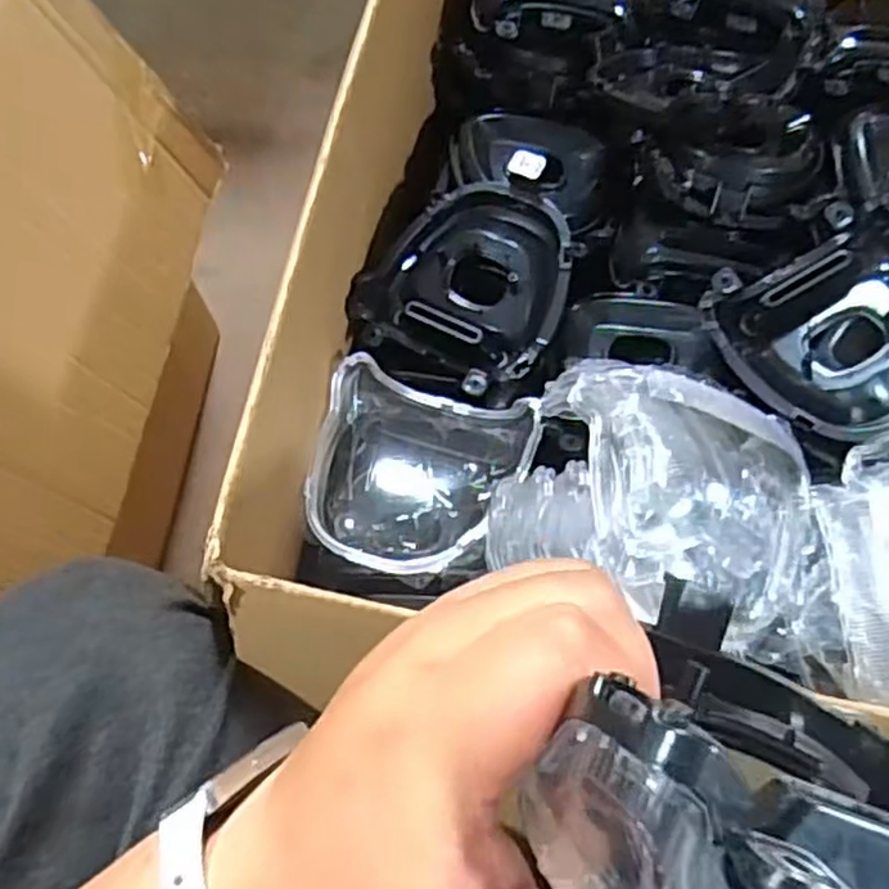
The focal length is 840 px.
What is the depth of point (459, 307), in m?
0.540
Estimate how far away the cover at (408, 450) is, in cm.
53.5
